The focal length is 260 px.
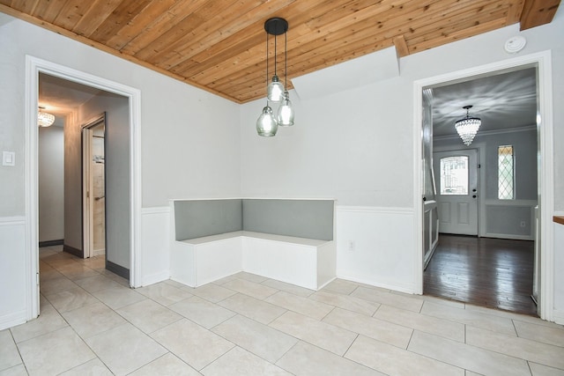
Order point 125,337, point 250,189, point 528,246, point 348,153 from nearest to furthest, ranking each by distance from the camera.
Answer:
point 125,337 < point 348,153 < point 250,189 < point 528,246

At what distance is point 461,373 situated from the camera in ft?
4.99

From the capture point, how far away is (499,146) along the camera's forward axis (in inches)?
242

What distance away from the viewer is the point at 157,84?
123 inches

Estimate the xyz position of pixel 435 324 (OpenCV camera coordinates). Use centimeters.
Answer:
(122, 109, 209)

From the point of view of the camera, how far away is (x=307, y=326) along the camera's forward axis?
2072 mm

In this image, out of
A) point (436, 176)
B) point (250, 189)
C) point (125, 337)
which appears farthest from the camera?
point (436, 176)

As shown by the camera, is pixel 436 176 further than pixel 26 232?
Yes

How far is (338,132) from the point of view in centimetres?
323

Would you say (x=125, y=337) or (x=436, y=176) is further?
(x=436, y=176)

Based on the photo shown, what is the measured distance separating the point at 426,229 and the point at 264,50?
330cm

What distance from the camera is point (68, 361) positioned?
5.41ft

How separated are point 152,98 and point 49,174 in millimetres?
3680

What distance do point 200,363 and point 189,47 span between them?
9.08 ft

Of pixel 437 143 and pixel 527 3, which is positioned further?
pixel 437 143

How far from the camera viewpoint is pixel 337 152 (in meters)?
3.24

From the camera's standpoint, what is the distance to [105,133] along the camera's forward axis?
11.8 ft

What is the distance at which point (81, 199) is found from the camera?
4215mm

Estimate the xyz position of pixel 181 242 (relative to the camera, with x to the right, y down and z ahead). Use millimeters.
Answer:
(-1177, 643, 3088)

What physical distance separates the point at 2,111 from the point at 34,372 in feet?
6.34

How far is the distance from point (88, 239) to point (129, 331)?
2.94m

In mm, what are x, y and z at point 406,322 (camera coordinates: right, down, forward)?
(1006, 1088, 2117)

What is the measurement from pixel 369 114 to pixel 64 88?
3.90 m
